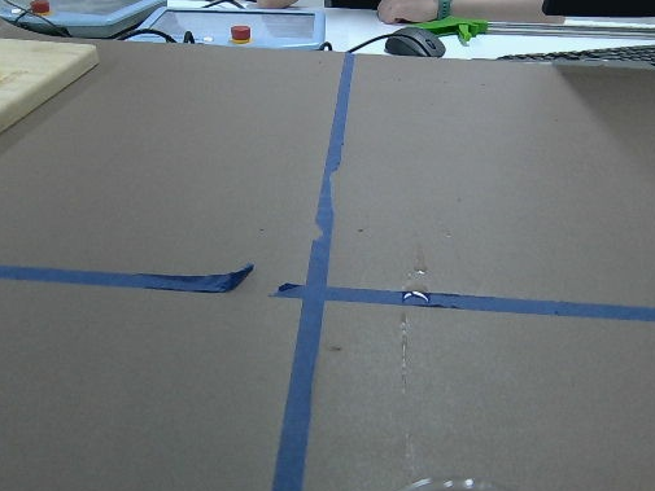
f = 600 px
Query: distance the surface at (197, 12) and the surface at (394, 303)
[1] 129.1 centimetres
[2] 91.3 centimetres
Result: 2
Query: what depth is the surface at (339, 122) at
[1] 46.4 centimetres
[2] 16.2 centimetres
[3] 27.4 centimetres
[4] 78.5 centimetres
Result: 1
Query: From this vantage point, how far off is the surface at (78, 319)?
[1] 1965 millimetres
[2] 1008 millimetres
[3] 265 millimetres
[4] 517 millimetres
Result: 3
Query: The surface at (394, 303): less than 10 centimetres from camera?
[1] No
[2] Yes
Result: 1
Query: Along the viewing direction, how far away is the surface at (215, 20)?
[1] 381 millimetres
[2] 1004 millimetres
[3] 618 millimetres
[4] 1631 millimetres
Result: 2
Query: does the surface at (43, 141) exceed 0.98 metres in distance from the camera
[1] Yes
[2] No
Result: 2
